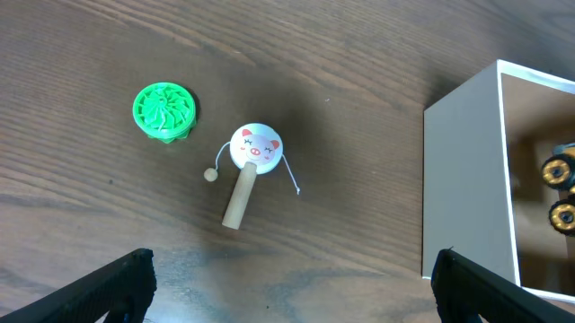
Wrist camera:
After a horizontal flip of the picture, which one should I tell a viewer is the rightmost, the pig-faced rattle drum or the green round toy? the green round toy
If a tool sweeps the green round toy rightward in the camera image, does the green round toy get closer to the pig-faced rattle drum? yes
